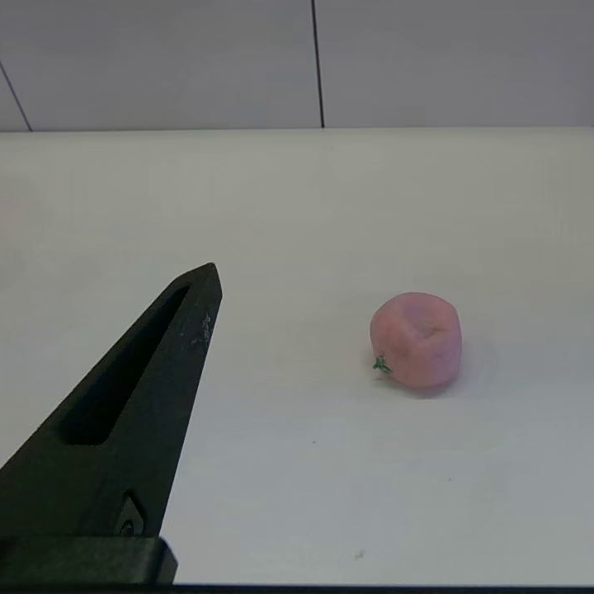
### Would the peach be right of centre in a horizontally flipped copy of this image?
no

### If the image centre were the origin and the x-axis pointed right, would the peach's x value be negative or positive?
positive

